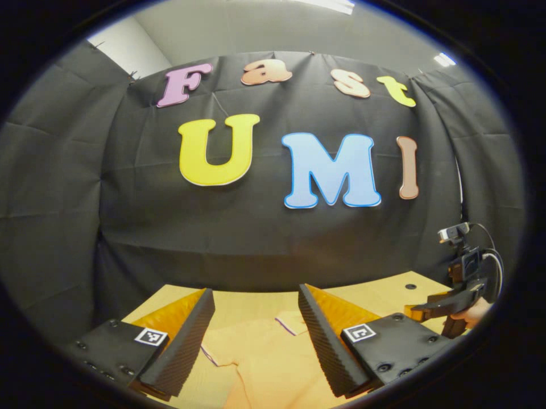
Q: Distance of pixel x=288, y=123 from the lens (inches)? A rough figure will do. Leave out the unit.
A: 29
Q: What depth would a depth sensor at the camera report for pixel x=271, y=198 (inches)? A rough figure will do. Leave out the unit.
A: 27
Q: What's the depth to pixel x=214, y=132 (inches)? A rough figure will do. Leave out the unit.
A: 30
Q: Estimate depth: pixel x=268, y=162. Report lengths in inches. A rough figure will do. Leave out the unit.
A: 28
